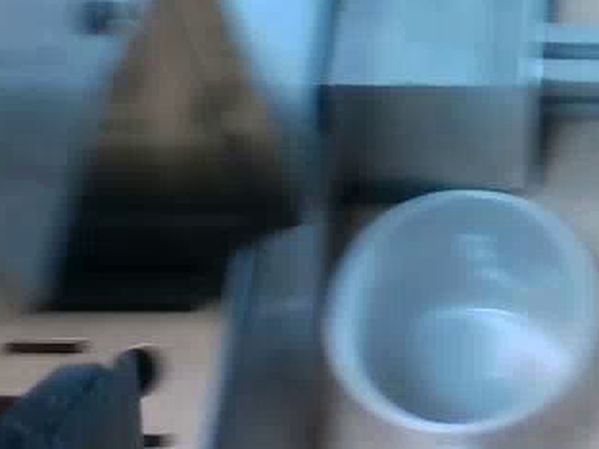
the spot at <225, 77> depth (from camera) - 36.0 cm
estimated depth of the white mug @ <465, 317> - 41.9 cm
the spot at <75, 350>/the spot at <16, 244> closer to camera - the spot at <16, 244>
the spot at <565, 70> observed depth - 46.3 cm
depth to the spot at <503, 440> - 35.0 cm
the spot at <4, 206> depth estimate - 21.4 cm
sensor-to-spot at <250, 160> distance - 40.2 cm
